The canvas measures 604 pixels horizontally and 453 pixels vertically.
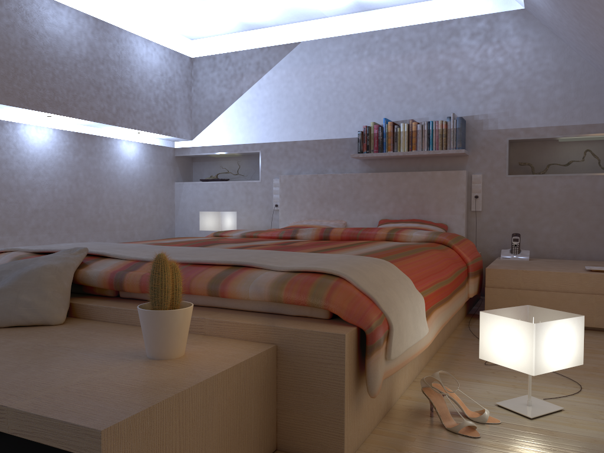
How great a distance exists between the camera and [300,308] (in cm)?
160

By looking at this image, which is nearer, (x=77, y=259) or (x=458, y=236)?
(x=77, y=259)

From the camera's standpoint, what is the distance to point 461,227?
4095 millimetres

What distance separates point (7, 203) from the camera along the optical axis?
376 centimetres

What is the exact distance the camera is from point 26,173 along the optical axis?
390 centimetres

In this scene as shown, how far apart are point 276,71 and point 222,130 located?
0.80 metres

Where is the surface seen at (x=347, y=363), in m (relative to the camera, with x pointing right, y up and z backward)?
(0.12, -0.37, -1.42)

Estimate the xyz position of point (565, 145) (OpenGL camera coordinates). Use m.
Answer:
(2.08, 0.63, -4.12)

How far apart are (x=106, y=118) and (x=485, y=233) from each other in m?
3.20

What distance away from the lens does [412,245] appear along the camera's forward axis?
2.84 meters

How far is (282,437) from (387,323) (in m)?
0.44

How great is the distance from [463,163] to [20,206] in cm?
340

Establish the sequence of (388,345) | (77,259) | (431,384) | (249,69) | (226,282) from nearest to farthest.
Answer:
(388,345)
(226,282)
(431,384)
(77,259)
(249,69)

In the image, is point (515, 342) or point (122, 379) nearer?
point (122, 379)

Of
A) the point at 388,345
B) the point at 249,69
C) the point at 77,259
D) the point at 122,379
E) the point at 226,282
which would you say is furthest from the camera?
the point at 249,69

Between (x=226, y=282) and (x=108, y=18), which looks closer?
(x=226, y=282)

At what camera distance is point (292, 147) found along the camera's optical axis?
4828 mm

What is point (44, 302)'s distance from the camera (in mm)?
1726

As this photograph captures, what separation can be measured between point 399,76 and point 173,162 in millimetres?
2444

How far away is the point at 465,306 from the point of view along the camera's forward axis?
3.33 meters

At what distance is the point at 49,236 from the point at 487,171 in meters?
3.46

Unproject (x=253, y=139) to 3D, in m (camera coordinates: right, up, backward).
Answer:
(-0.46, 0.83, -5.00)

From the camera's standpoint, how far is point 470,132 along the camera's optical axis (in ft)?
13.6
